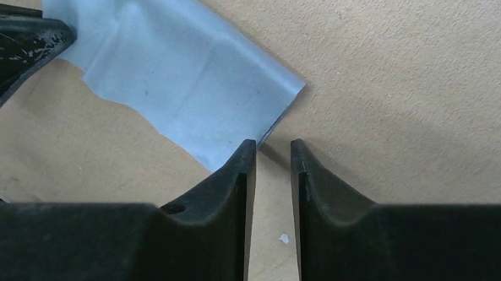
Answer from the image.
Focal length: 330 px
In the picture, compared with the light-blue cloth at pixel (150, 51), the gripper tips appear lower.
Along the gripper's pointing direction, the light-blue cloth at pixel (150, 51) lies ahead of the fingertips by 3.5 cm.
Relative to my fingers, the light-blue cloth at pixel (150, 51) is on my left.
